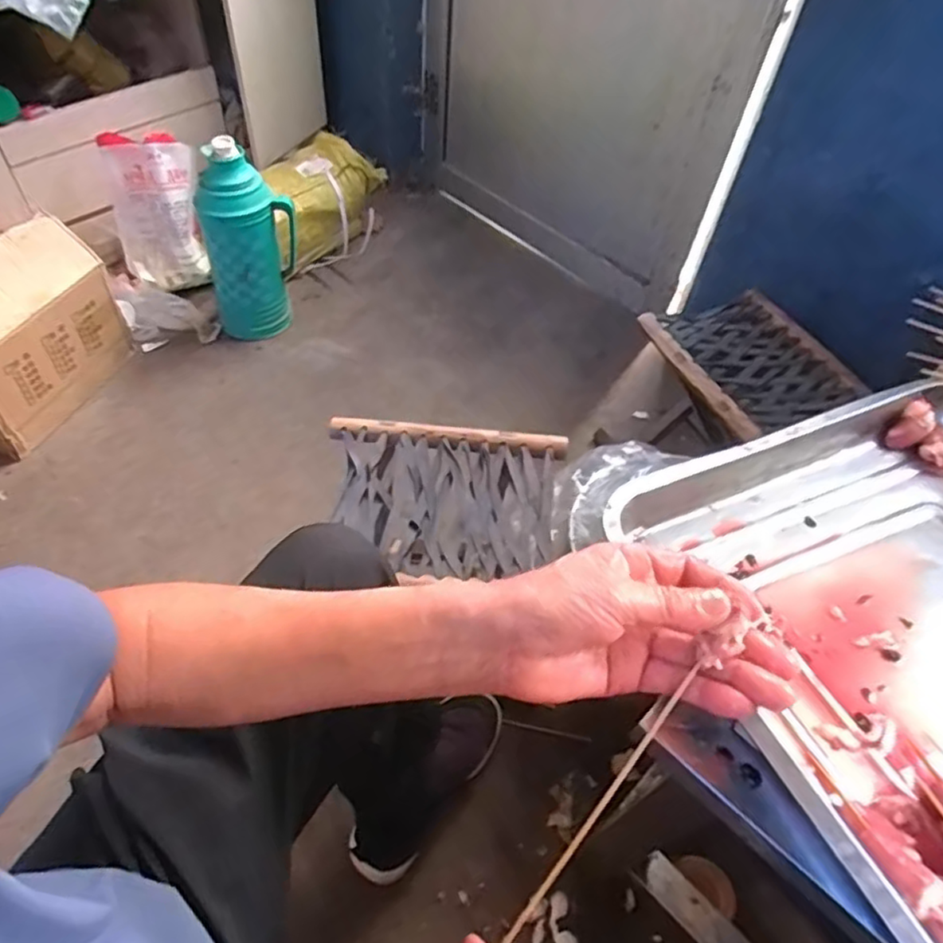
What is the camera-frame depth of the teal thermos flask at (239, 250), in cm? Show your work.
Edge pixels: (224, 134), (269, 338)
Real size across the view ≈ 40.2 cm
Size in the image = √((269 - 224)² + (338 - 134)²) = 209 px
Focal length ≈ 640 px
Distance from the camera = focal length × real size / size in the image = 640 × 40.2 / 209 = 123.1 cm
